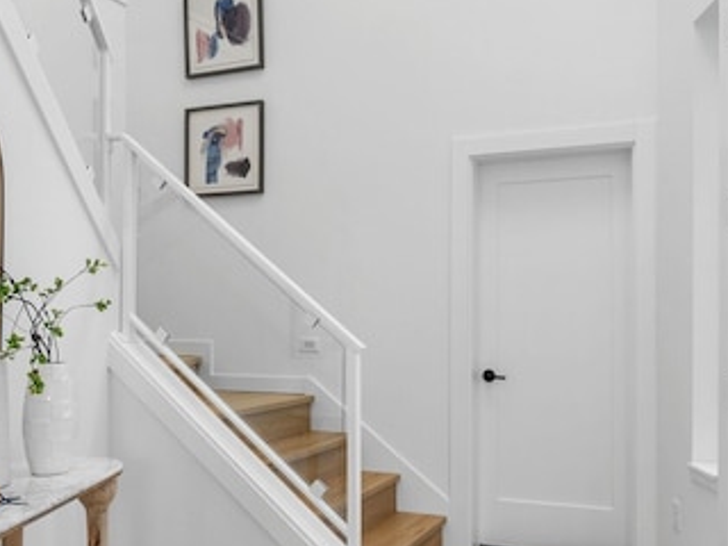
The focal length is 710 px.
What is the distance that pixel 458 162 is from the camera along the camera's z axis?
363cm

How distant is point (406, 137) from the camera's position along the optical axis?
3783 millimetres

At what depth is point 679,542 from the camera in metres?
2.80

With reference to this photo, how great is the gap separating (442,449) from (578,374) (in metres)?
0.78

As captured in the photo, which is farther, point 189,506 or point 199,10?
point 199,10

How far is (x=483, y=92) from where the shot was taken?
364 centimetres

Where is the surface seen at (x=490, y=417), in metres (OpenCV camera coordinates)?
(0.66, 0.75, 3.62)

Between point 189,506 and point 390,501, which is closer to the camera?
point 189,506

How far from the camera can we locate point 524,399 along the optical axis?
3.56 meters

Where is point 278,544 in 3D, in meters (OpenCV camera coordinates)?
(-0.31, 0.99, 2.56)

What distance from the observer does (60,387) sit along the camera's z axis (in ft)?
6.65

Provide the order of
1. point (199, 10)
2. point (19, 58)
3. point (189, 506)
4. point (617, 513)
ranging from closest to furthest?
point (19, 58) → point (189, 506) → point (617, 513) → point (199, 10)

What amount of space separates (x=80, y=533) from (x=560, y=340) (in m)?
2.29

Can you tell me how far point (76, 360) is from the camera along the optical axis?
2675mm

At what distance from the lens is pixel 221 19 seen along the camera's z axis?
14.0 feet

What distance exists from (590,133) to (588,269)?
66 cm

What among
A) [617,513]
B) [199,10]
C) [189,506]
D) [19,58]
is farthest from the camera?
[199,10]

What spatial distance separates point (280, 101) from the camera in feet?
13.4

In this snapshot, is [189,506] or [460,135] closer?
[189,506]

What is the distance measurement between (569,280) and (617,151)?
667 mm

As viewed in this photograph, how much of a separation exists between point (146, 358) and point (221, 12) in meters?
2.28

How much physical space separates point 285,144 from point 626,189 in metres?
1.85

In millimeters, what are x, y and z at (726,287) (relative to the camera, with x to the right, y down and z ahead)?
(1293, 54, 2451)
